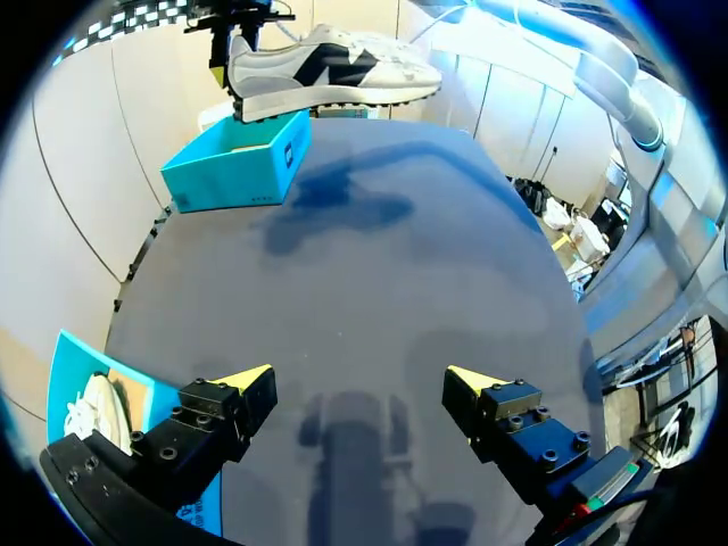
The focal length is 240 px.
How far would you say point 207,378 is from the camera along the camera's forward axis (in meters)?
0.267

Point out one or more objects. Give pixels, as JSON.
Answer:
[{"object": "shoe", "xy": [331, 68]}]

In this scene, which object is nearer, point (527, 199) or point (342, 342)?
point (342, 342)

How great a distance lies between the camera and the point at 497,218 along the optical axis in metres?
0.496

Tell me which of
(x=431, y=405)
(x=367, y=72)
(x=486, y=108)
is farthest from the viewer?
(x=486, y=108)

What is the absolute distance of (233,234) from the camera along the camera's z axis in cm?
43.0

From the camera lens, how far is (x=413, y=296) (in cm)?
36.3

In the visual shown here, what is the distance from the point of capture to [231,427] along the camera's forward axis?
0.194 feet

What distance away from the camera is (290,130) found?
46.9cm

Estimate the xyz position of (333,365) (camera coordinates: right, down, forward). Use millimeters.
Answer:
(-36, 113, 296)

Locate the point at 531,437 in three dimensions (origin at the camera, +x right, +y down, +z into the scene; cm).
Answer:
(4.8, 4.5, 4.4)

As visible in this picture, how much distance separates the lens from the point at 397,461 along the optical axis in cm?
22.3

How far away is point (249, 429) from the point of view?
0.072 meters

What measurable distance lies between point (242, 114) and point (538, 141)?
2587 millimetres

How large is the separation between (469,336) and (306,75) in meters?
0.406

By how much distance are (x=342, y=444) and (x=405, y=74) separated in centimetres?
45.1

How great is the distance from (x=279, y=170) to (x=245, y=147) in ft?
1.386
